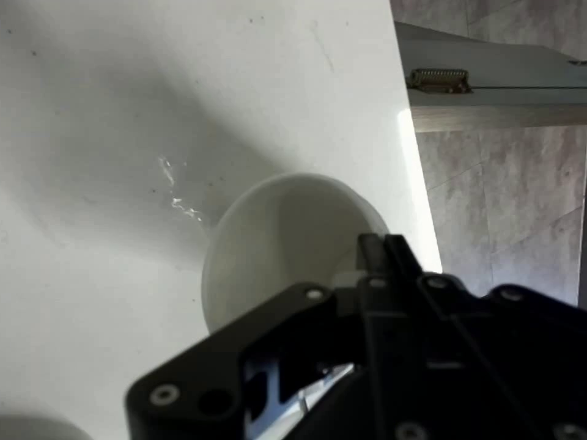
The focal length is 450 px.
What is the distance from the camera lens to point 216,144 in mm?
229

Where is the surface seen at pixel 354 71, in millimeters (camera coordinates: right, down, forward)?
(32, -79, 238)

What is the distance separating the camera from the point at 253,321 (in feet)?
0.352

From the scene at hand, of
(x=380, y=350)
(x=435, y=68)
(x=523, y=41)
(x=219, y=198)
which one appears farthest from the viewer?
(x=523, y=41)

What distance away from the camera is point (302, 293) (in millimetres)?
119

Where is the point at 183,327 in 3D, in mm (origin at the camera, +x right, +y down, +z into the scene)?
(-68, 67, 277)

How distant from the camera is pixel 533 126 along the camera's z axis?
363 mm

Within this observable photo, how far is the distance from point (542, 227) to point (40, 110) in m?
1.919

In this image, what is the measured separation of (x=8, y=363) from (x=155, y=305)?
0.081 metres

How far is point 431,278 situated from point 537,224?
1.863 metres

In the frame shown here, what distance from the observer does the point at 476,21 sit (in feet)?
4.053

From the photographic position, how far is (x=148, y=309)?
0.261m

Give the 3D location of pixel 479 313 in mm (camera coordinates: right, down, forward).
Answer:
(44, 22, 106)

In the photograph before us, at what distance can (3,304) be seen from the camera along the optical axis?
0.749 ft

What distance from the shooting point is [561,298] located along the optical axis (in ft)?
6.786

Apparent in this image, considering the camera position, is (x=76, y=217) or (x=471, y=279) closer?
(x=76, y=217)

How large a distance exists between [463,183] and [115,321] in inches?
56.34

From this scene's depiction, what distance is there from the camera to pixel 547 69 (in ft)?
1.525

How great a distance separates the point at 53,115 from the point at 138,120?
3.5 centimetres

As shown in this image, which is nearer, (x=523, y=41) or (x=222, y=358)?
(x=222, y=358)

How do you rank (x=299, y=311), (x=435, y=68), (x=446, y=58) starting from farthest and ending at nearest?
(x=446, y=58)
(x=435, y=68)
(x=299, y=311)

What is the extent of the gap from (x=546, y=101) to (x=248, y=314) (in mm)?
354

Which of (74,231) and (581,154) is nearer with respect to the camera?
(74,231)
